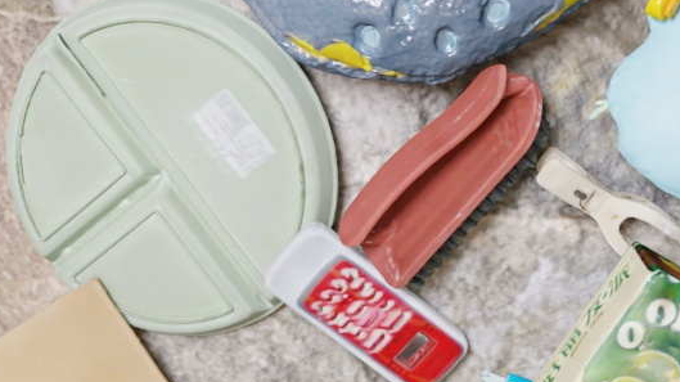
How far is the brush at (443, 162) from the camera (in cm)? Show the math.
Opposite edges: (536, 83), (368, 259)
Physical size parallel to the image plane ≈ 14.5 cm
Size in pixels = √((536 - 368)² + (259 - 83)²) = 243 px
Focal length ≈ 1180 px
Depth = focal length × physical size / size in pixels = 1180 × 14.5 / 243 = 70.4 cm
